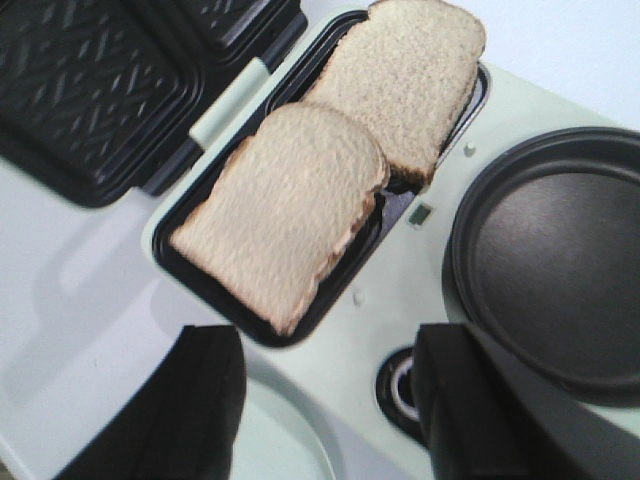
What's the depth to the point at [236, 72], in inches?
14.0 inches
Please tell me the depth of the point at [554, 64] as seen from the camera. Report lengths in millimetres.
400 millimetres
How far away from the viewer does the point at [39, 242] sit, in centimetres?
43.2 centimetres
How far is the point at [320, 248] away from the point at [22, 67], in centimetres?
19.4 centimetres
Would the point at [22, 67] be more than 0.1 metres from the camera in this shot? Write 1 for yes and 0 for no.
1
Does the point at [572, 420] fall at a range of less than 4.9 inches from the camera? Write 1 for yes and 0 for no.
1
